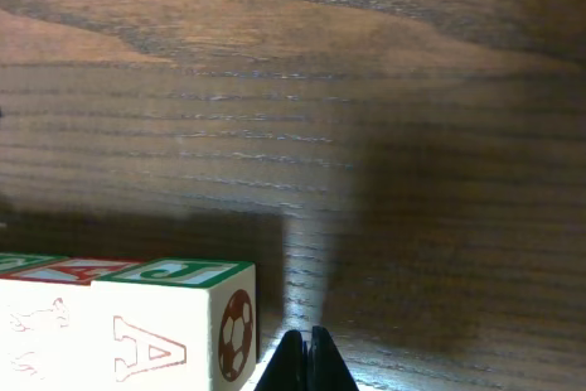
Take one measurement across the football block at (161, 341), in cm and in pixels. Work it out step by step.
Actual size ≈ 3.7 cm
Edges: (98, 341), (255, 341)
Size in the image = 255 - 98 = 157 px
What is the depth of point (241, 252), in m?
0.113
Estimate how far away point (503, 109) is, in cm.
9.5
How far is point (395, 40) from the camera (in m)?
0.099
